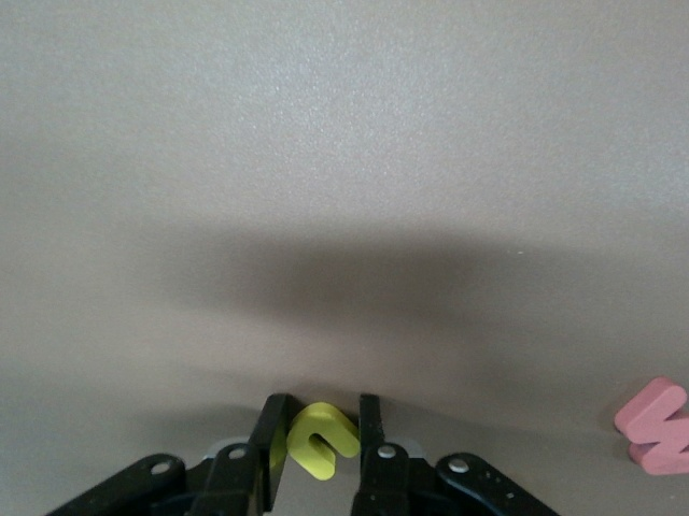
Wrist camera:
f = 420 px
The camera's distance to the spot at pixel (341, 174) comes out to 14.0 centimetres.
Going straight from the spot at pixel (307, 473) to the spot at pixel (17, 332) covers 12.1 centimetres.
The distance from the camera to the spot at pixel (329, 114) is 13.6 centimetres.
